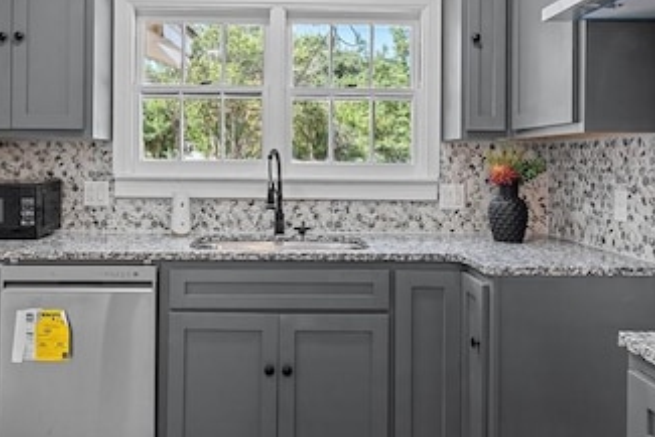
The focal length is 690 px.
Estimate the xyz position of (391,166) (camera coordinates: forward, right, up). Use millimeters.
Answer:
(3519, 321, 272)

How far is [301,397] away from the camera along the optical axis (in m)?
2.85

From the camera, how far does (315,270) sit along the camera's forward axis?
2.81m

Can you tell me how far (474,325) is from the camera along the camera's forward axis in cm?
269

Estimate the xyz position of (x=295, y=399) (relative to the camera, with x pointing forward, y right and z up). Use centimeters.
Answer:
(285, -14, -72)

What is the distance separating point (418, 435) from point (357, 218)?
3.54 ft

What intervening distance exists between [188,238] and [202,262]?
18.7 inches

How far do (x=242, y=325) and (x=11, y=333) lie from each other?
924 millimetres

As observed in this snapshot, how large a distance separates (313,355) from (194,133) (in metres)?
1.33

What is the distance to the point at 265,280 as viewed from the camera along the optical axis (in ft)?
9.20

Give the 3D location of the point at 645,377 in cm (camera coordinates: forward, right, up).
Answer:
(154, 67, -33)

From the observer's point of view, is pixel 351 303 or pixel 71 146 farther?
pixel 71 146

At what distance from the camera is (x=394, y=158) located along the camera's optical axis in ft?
11.7

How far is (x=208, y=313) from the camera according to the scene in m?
2.80

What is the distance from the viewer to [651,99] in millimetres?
2510

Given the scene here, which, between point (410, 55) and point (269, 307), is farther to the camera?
point (410, 55)

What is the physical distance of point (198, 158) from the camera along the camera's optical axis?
348cm

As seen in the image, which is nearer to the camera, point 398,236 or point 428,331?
point 428,331

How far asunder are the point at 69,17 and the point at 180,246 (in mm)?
1154

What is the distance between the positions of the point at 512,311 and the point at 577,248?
28.1 inches

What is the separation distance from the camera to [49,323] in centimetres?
269
